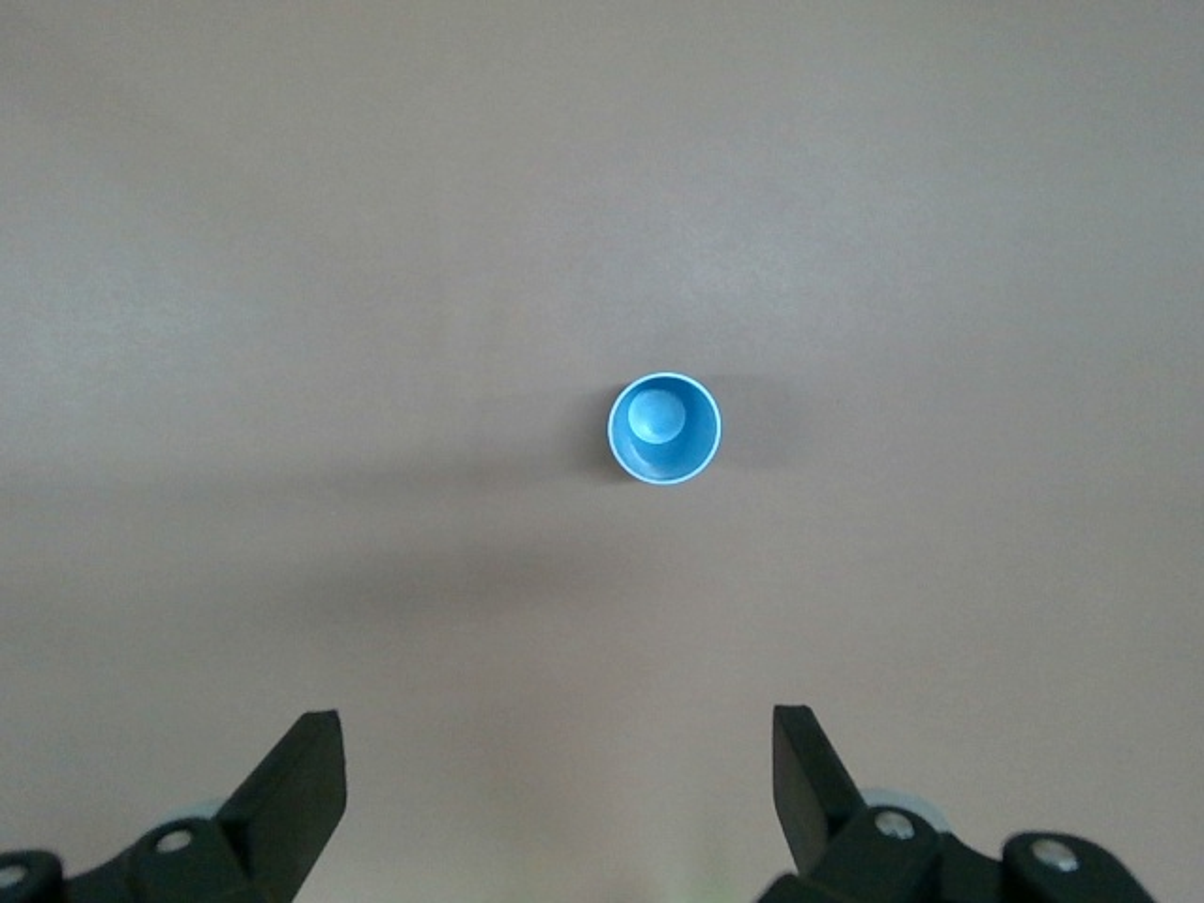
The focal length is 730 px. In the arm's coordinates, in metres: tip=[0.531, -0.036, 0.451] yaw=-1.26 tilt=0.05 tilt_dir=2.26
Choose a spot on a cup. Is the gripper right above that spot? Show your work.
Cup: pixel (663, 429)
Going straight down, the gripper lands at: (611, 453)
Gap right in the image: about 0.042 m
Gap up in the image: about 0.022 m
Image right, in the arm's axes = (cos(yaw), sin(yaw)) = (cos(-1.26), sin(-1.26)) = (0.306, -0.952)
Image up, in the arm's axes = (-sin(yaw), cos(yaw)) = (0.952, 0.306)
Move = gap right * image right + gap up * image up = 0.042 * (0.306, -0.952) + 0.022 * (0.952, 0.306) = (0.034, -0.033) m
Goal = tip + move = (0.531, -0.036) + (0.034, -0.033) = (0.565, -0.069) m
Length of the move = sqrt(0.034^2 + (-0.033)^2) = 0.047 m
Lined up (within 0.02 m)? 0.047 >= 0.02, so no
